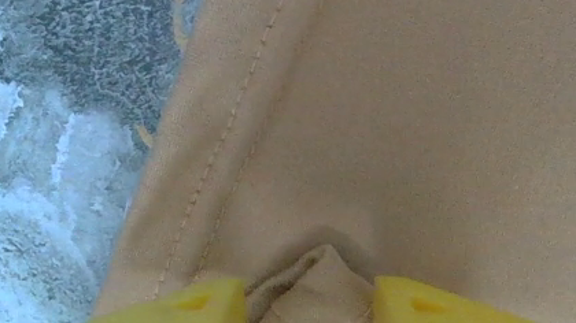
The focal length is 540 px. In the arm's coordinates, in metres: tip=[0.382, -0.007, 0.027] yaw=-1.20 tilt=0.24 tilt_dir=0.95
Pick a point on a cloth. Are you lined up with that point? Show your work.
Cloth: at (456, 75)
Spot straight below the gripper: (311, 289)
Offset right in the image ~ 0.023 m
Offset up in the image ~ 0.040 m
Image right, in the arm's axes = (cos(yaw), sin(yaw)) = (cos(-1.20), sin(-1.20)) = (0.362, -0.932)
Image up, in the arm's axes = (-sin(yaw), cos(yaw)) = (0.932, 0.362)
Move = offset right * image right + offset up * image up = 0.023 * (0.362, -0.932) + 0.040 * (0.932, 0.362) = (0.046, -0.007) m
New position = tip + move = (0.382, -0.007) + (0.046, -0.007) = (0.428, -0.014) m
Distance to move = sqrt(0.046**2 + (-0.007)**2) = 0.047 m
Lined up (within 0.02 m)? 0.047 >= 0.02, so no
